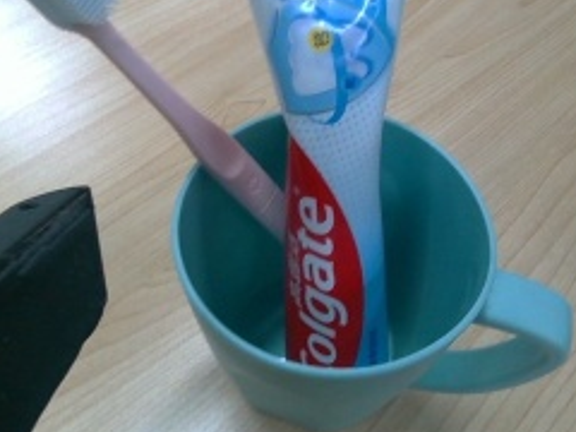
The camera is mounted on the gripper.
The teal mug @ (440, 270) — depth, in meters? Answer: About 0.170 m from the camera.
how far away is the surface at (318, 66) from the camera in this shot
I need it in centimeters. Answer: 11.9 cm or so.
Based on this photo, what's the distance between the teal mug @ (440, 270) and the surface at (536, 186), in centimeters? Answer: Around 14.1 cm, point to point.
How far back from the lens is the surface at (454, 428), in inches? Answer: Roughly 8.2 in from the viewpoint.
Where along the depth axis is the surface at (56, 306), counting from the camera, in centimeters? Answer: Close to 8.2 cm.
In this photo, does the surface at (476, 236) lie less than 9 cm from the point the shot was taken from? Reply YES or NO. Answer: NO.
